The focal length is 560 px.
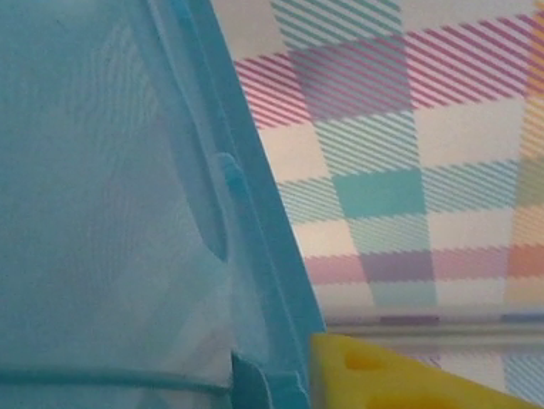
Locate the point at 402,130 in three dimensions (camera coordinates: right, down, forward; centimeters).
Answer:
(11.5, -6.6, 49.6)

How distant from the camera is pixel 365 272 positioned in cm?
75.6

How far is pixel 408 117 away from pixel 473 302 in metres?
0.430

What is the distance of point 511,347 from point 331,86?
0.590m

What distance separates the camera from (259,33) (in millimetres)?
408

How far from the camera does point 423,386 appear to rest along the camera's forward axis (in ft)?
0.237

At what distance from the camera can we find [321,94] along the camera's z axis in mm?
463

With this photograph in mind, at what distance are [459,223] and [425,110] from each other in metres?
0.199

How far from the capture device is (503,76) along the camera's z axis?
0.430 metres

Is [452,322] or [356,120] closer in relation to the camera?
[356,120]

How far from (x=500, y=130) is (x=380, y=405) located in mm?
464

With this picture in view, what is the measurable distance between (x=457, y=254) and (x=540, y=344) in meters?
0.267

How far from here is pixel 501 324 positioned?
0.857 m

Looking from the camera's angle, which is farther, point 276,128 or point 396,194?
point 396,194

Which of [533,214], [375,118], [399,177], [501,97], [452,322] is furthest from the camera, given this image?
[452,322]

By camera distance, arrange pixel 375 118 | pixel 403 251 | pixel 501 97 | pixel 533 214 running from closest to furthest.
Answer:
1. pixel 501 97
2. pixel 375 118
3. pixel 533 214
4. pixel 403 251

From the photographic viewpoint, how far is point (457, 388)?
7.2cm

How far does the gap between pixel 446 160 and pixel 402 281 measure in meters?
0.280

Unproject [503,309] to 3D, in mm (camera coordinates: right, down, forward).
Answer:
(332, 150, 830)

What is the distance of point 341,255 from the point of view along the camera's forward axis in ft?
2.357

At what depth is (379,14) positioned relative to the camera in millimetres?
387

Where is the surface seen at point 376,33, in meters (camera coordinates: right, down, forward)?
(0.077, -0.125, 0.402)

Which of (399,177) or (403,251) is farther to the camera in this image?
(403,251)
